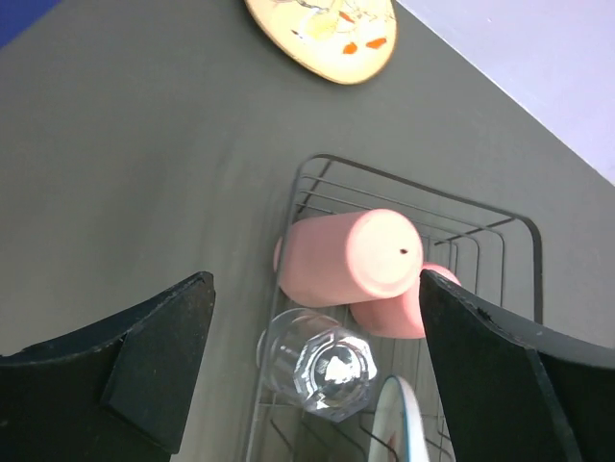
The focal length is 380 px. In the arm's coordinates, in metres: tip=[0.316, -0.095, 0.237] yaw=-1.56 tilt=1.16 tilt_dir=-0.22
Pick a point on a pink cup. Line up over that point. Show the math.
Pink cup: pixel (356, 257)
Where the gripper would land: (204, 302)
Offset right in the picture ≈ 0.064 m
Offset up in the picture ≈ 0.024 m
Picture right, in the arm's axes = (cos(yaw), sin(yaw)) = (cos(-1.56), sin(-1.56)) = (0.011, -1.000)
Picture up, in the arm's axes = (-sin(yaw), cos(yaw)) = (1.000, 0.011)
Move = offset right · picture right + offset up · picture up = 0.064 · (0.011, -1.000) + 0.024 · (1.000, 0.011) = (0.025, -0.064) m
Target = tip + move = (0.316, -0.095) + (0.025, -0.064) = (0.341, -0.159) m
Distance to move = √(0.025² + (-0.064)²) = 0.069 m
Already lined up (within 0.02 m)? 0.069 ≥ 0.02, so no
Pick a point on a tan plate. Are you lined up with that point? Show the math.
Tan plate: pixel (342, 38)
Where the gripper would land: (204, 302)
Offset right in the picture ≈ 0.139 m
Offset up in the picture ≈ 0.321 m
Picture right, in the arm's axes = (cos(yaw), sin(yaw)) = (cos(-1.56), sin(-1.56)) = (0.011, -1.000)
Picture up, in the arm's axes = (-sin(yaw), cos(yaw)) = (1.000, 0.011)
Move = offset right · picture right + offset up · picture up = 0.139 · (0.011, -1.000) + 0.321 · (1.000, 0.011) = (0.323, -0.135) m
Target = tip + move = (0.316, -0.095) + (0.323, -0.135) = (0.639, -0.230) m
Distance to move = √(0.323² + (-0.135)²) = 0.350 m
Lined up (within 0.02 m)? 0.350 ≥ 0.02, so no
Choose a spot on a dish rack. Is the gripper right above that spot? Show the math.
Dish rack: pixel (487, 244)
Where the gripper would land: (204, 302)
Offset right in the picture ≈ 0.378 m
Offset up in the picture ≈ 0.088 m
Picture right, in the arm's axes = (cos(yaw), sin(yaw)) = (cos(-1.56), sin(-1.56)) = (0.011, -1.000)
Picture up, in the arm's axes = (-sin(yaw), cos(yaw)) = (1.000, 0.011)
Move = offset right · picture right + offset up · picture up = 0.378 · (0.011, -1.000) + 0.088 · (1.000, 0.011) = (0.092, -0.377) m
Target = tip + move = (0.316, -0.095) + (0.092, -0.377) = (0.408, -0.472) m
Distance to move = √(0.092² + (-0.377)²) = 0.388 m
Lined up (within 0.02 m)? 0.388 ≥ 0.02, so no
